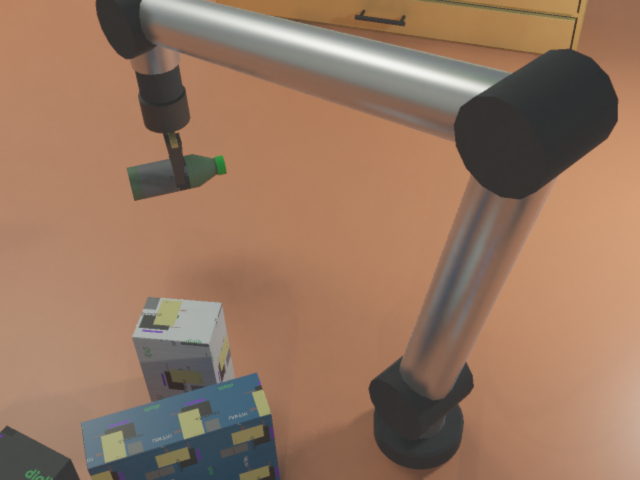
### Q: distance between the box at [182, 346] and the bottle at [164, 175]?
31.8 cm

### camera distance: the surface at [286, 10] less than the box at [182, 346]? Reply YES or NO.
NO

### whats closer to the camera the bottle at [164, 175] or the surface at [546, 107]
the surface at [546, 107]

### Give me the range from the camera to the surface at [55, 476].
94.2 cm

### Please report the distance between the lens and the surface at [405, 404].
94.3 cm

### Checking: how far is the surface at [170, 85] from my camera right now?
109.8 cm

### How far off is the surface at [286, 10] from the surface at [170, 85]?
82.2 cm

